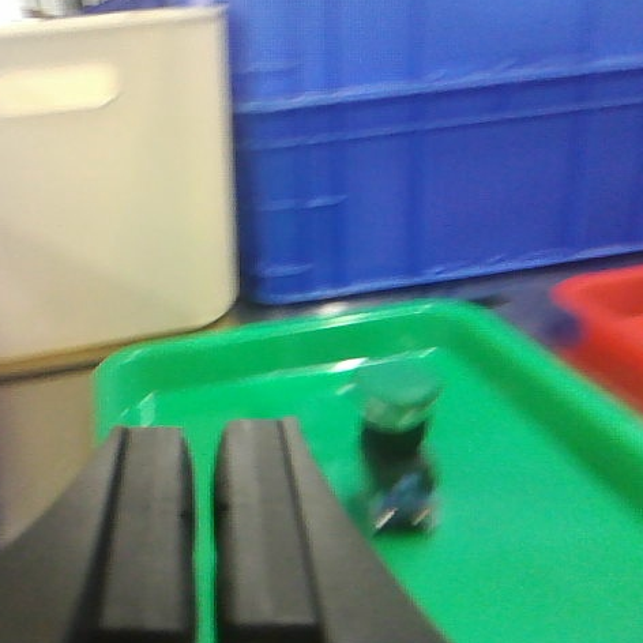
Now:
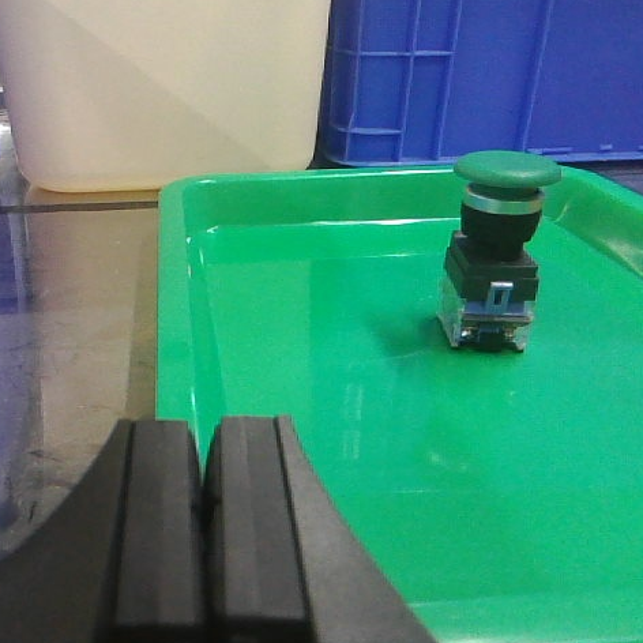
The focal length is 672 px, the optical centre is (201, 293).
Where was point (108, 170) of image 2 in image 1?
[43, 337]
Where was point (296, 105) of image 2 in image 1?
[213, 259]
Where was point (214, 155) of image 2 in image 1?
[143, 312]
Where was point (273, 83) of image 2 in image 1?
[189, 245]
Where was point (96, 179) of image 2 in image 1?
[32, 346]
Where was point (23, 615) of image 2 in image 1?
on the gripper
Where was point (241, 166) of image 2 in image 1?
[169, 318]
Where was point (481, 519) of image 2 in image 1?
out of view
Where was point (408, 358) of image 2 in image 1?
hidden
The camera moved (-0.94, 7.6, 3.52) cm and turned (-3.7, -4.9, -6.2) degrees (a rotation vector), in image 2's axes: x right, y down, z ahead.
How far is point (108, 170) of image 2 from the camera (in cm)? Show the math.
Same point in image 1: (43, 337)
Lens distortion: small
Without the rotation = (43, 337) rotated by (3.7, 4.9, 6.2) degrees = (101, 279)
Shift in y = 279 - 170 = 109 px
Pixels from centre = 279 - 293 = -14 px
Depth = (focal length * move down - pixels from centre * move ahead) / shift = (672 * 7.6 - (-14) * 3.52) / 109 = (5107.2 - (-49.28)) / 109 = 5156.48 / 109 = 47.3 cm
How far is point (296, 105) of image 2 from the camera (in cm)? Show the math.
Same point in image 1: (213, 259)
Lens distortion: small
Without the rotation = (213, 259) rotated by (3.7, 4.9, 6.2) degrees = (277, 220)
Shift in y = 220 - 105 = 115 px
Pixels from centre = 220 - 293 = -73 px
Depth = (focal length * move down - pixels from centre * move ahead) / shift = (672 * 7.6 - (-73) * 3.52) / 115 = (5107.2 - (-256.96)) / 115 = 5364.16 / 115 = 46.6 cm
